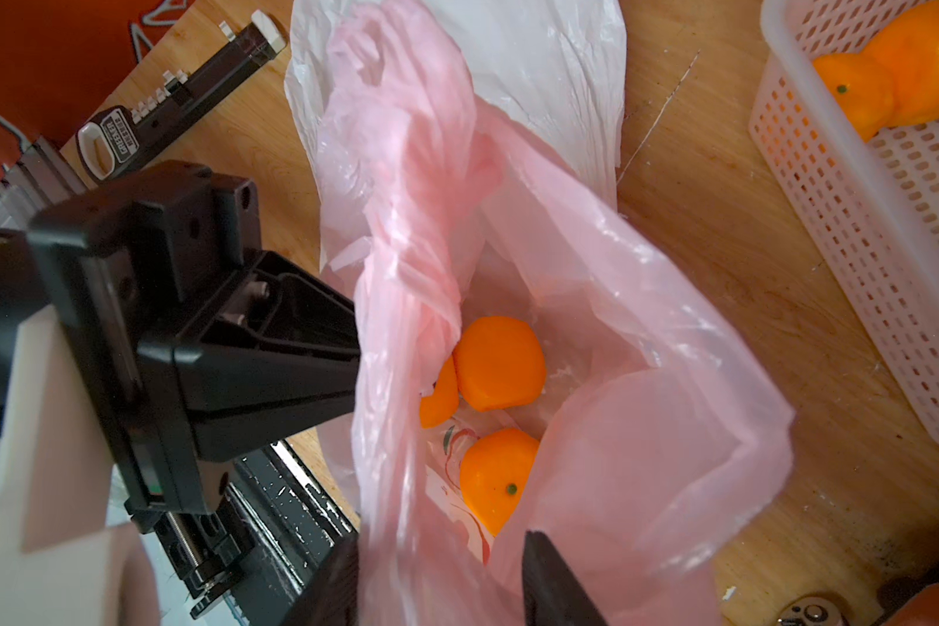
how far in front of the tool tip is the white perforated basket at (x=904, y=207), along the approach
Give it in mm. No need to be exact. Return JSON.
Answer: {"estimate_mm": 165}
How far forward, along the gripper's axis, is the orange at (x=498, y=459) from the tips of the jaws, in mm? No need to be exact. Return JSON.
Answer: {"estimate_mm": 164}
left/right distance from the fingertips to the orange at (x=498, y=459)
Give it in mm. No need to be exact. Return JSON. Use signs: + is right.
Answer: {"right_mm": 41}
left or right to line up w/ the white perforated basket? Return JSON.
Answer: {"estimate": "right"}
